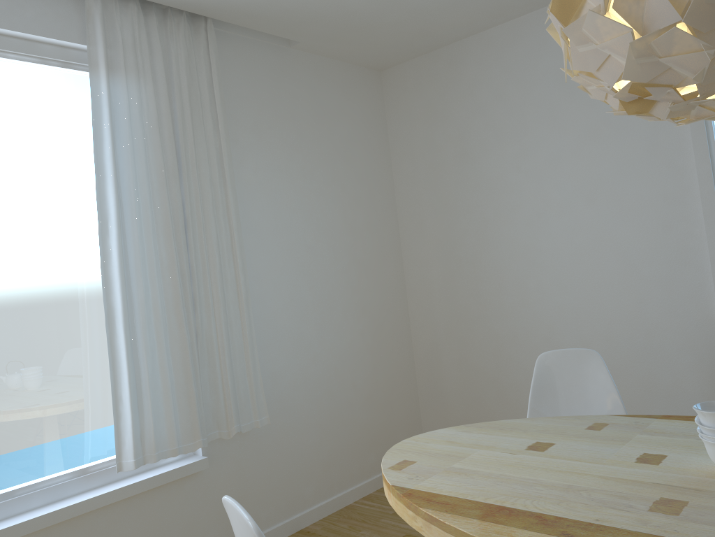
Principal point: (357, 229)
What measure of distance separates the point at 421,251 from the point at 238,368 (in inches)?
62.4

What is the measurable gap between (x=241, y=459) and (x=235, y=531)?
1949 millimetres

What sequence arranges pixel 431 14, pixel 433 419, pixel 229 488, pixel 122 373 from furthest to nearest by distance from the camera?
pixel 433 419, pixel 431 14, pixel 229 488, pixel 122 373

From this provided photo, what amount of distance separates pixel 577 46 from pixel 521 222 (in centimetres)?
229

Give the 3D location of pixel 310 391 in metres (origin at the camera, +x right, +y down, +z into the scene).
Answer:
(-0.27, 0.91, 3.48)

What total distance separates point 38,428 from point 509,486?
1.91 metres

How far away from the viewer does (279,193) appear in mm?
3497

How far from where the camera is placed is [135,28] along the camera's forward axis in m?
2.88

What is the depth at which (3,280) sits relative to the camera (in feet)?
8.13

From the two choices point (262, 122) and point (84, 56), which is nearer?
point (84, 56)

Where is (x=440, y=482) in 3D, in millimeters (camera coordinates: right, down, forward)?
(230, 695, 1702)

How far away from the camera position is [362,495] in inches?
144

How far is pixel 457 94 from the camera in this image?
392 cm

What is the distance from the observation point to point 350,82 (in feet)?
13.4

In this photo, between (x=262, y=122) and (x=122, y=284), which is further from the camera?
(x=262, y=122)

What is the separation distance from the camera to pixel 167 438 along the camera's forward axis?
2683mm

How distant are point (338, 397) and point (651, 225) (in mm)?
1961

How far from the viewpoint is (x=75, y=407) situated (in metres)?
2.62

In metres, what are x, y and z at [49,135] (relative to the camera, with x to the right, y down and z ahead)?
(-1.34, -0.41, 2.68)

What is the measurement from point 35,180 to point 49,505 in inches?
51.9

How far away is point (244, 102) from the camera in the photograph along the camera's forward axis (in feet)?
11.1

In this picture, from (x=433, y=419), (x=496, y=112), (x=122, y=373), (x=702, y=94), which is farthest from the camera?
(x=433, y=419)

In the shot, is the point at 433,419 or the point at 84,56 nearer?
the point at 84,56
